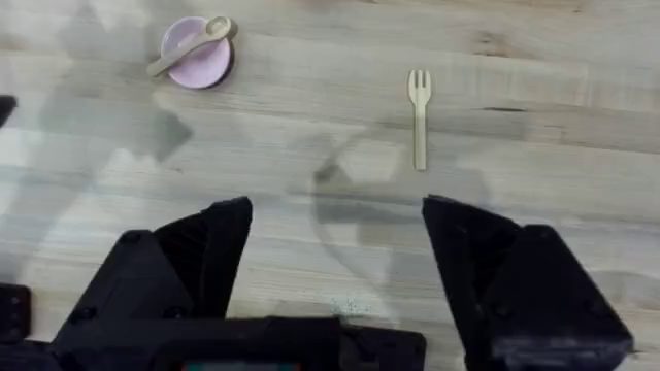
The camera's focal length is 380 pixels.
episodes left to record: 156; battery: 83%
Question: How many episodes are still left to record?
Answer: 156 episodes

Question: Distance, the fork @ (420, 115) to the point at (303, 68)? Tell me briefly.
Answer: About 14.4 centimetres, straight-line.

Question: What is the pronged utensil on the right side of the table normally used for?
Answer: It is normally used for picking up and eating food.

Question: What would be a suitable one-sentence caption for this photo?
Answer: A black gripper reaches over a wooden table with a fork and a spoon resting on a small pink dish.

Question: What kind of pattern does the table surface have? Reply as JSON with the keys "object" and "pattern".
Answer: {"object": "table surface", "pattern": "wood grain"}

